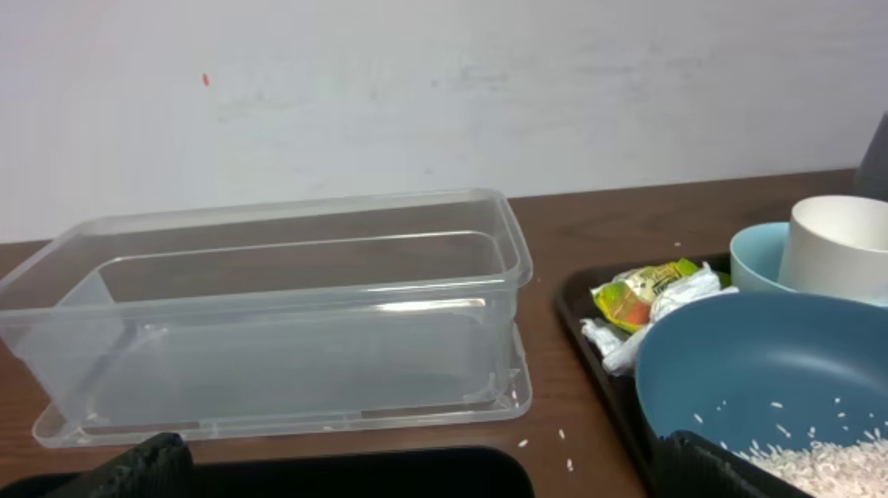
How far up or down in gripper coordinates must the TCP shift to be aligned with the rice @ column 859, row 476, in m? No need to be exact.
Move 0.13m down.
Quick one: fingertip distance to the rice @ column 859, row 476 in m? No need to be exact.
About 0.28m straight-line.
